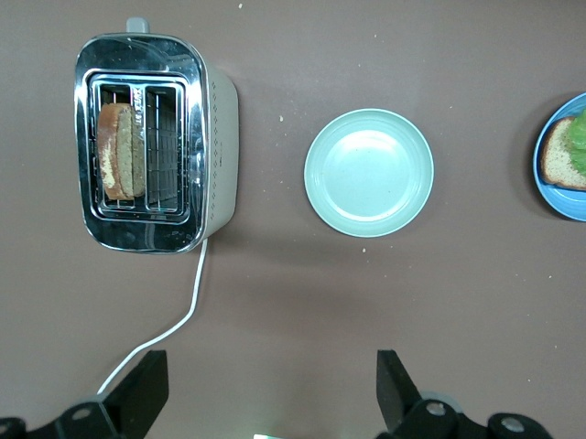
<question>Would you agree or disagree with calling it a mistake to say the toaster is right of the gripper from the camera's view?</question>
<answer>Agree.</answer>
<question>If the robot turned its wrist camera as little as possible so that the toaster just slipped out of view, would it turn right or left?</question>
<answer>Right.</answer>
